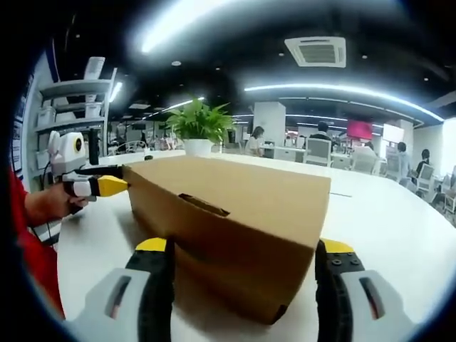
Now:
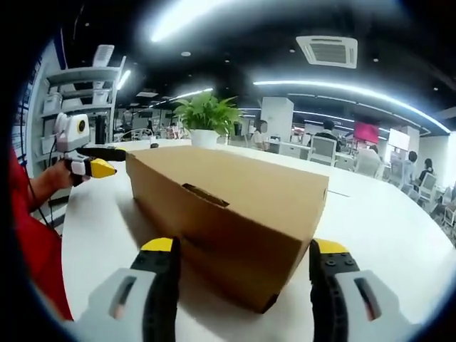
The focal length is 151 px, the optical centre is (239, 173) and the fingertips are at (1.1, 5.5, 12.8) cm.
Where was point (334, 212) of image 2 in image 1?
[336, 213]
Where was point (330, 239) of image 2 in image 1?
[336, 239]
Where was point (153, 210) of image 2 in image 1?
[151, 221]
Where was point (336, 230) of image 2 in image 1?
[342, 231]
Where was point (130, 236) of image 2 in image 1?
[129, 247]
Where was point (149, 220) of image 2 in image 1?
[147, 232]
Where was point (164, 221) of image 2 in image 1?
[162, 232]
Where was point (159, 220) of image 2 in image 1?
[157, 231]
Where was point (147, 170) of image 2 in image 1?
[143, 182]
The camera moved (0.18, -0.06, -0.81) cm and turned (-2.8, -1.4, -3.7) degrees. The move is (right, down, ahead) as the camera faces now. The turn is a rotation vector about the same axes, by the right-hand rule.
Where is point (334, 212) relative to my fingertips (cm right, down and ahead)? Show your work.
Same point in image 1: (336, 213)
Lens distortion: too large to triangulate
Depth ≈ 27.3 cm
Right of the camera ≈ 20.7 cm
Down from the camera ≈ 8.5 cm
Offset = (right, down, depth) - fingertips = (20.7, 8.5, 27.3) - (1.1, 5.5, 12.8) = (19.6, 3.0, 14.5) cm
Is that point where the fingertips would close? no
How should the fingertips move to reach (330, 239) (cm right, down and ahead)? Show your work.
Same point in image 1: (336, 239)
Lens distortion: too large to triangulate
Depth ≈ 18.7 cm
Right of the camera ≈ 14.3 cm
Down from the camera ≈ 10.3 cm
Offset = (right, down, depth) - fingertips = (14.3, 10.3, 18.7) - (1.1, 5.5, 12.8) = (13.2, 4.8, 5.9) cm
Is that point where the fingertips would close? no
